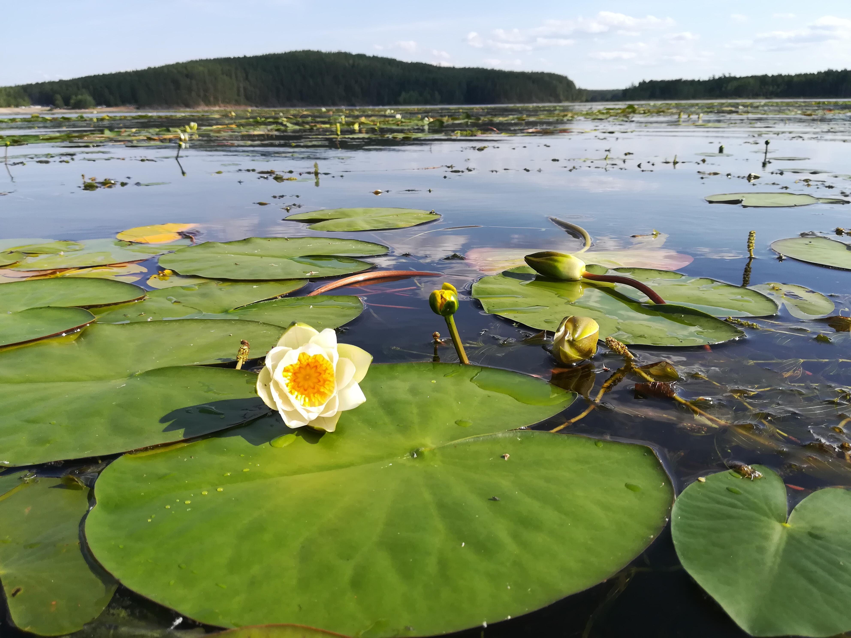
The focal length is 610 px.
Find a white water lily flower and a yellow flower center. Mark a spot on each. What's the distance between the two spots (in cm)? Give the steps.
White water lily flower: at (312, 377), depth: about 37.7 cm
Yellow flower center: at (310, 379), depth: about 37.7 cm
Offset across the image: about 0.2 cm
Depth offset = 37.7 - 37.7 = 0.0 cm
Total distance = sqrt(offset across the image^2 + depth offset^2) = sqrt(0.2^2 + 0.0^2) = 0.2 cm
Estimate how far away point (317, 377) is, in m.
0.38
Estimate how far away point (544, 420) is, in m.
0.43
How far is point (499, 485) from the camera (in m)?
0.36
